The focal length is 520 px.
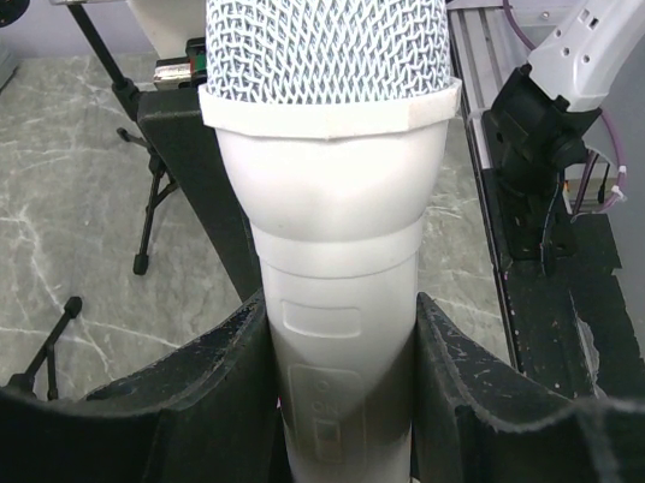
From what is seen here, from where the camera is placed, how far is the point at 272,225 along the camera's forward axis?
9.7cm

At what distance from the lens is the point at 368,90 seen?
82mm

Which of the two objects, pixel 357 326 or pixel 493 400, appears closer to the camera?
pixel 493 400

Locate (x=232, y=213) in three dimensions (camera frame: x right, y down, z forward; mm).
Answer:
(-31, -10, 187)

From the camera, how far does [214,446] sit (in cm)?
7.4

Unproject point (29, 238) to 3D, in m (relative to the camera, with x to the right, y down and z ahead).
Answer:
(-0.315, -0.003, 0.591)

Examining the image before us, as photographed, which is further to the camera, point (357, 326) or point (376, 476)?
point (376, 476)

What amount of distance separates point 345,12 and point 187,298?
489mm

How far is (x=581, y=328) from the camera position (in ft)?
1.57

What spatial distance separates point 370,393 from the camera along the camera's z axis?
0.375 ft

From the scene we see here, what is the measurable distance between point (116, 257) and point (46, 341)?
0.373 feet

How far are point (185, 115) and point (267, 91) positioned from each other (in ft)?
0.27

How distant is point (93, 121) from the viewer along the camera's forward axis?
26.26 inches

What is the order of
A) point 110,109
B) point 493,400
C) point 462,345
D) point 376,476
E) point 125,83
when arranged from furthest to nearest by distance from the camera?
point 110,109
point 125,83
point 376,476
point 462,345
point 493,400

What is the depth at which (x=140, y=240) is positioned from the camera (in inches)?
22.71

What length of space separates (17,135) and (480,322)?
591 millimetres

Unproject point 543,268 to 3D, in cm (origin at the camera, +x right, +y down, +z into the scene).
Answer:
(22.5, 2.8, 51.0)

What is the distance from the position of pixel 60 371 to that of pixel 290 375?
0.47m

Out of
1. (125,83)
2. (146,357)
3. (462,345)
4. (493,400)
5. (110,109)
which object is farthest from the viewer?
(110,109)

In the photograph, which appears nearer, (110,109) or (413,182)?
(413,182)

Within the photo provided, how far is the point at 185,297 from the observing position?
540 mm

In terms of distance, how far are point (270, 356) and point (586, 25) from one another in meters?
0.40

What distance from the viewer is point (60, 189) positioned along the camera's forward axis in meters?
0.62
